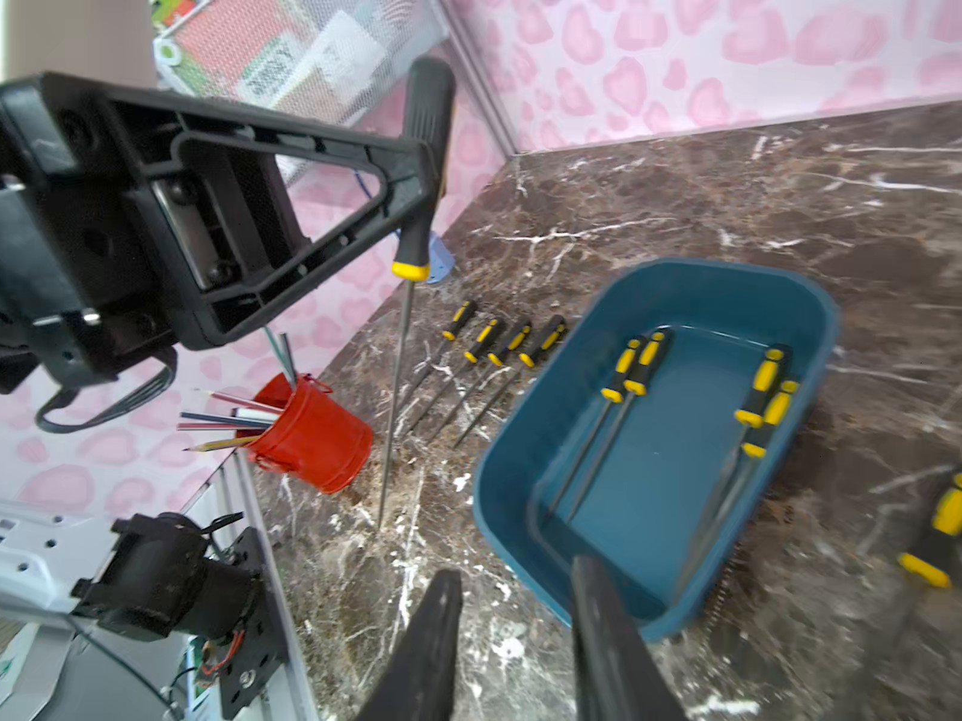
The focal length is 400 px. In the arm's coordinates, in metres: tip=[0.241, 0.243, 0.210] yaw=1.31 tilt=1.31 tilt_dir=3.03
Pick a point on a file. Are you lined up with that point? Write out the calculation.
File: at (427, 113)
Spot straight below the gripper: (697, 718)
Error right in the image ≈ 0.006 m (measured in the arm's xy plane; from this camera angle, the point appears left of the landing spot)
Error up in the image ≈ 0.111 m
Image right, in the arm's axes = (cos(yaw), sin(yaw)) = (cos(1.31), sin(1.31)) = (0.258, 0.966)
Image up, in the arm's axes = (-sin(yaw), cos(yaw)) = (-0.966, 0.258)
Move = error right × image right + error up × image up = 0.006 × (0.258, 0.966) + 0.111 × (-0.966, 0.258) = (-0.106, 0.034) m
Target = tip + move = (0.241, 0.243) + (-0.106, 0.034) = (0.135, 0.277) m
Length of the move = √((-0.106)² + 0.034²) = 0.111 m
Lined up (within 0.02 m)? 0.111 ≥ 0.02, so no
